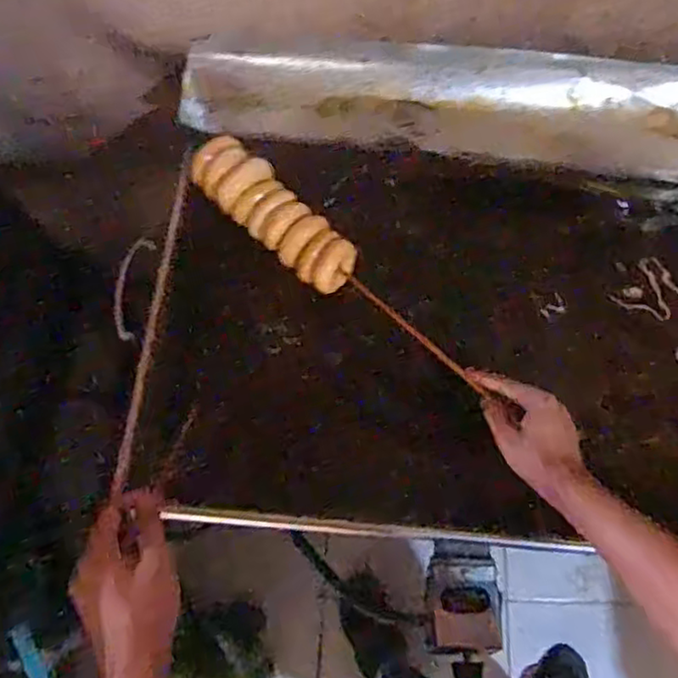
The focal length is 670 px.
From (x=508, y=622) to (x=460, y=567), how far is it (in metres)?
0.682

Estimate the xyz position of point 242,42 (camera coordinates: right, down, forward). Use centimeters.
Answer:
(-12.4, -38.0, 82.7)

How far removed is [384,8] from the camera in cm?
76.4

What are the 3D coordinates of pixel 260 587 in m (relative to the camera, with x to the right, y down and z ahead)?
(-0.169, 0.537, 1.578)

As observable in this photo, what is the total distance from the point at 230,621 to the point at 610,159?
120.8 centimetres

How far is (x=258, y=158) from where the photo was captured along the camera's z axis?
0.861 m

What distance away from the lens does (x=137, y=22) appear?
0.810 metres

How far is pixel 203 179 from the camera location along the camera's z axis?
84.8 cm

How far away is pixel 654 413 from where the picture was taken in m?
0.940

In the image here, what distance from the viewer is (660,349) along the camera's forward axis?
92.4 cm

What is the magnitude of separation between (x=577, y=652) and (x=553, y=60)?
1.230 meters

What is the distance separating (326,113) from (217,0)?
0.632 feet

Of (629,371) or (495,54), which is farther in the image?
(629,371)

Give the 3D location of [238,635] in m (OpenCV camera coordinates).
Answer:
(-0.208, 0.614, 1.528)

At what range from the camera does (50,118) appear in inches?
34.81

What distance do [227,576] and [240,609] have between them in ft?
0.242

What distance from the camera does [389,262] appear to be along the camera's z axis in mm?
963

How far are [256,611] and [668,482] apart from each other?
0.965 meters

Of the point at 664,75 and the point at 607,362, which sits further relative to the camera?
the point at 607,362

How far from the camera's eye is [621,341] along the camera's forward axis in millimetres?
950

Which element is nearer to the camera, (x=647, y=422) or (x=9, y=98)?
(x=9, y=98)
